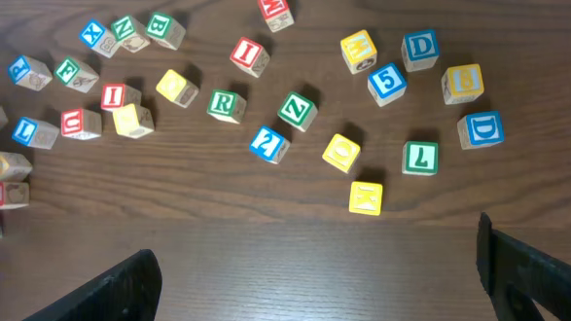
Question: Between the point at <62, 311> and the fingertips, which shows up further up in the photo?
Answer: The fingertips.

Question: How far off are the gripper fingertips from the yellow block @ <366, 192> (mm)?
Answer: 223 mm.

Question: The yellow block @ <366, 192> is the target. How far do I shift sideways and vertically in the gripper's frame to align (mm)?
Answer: Right by 56 mm; down by 95 mm.

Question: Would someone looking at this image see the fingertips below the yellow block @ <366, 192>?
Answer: Yes.

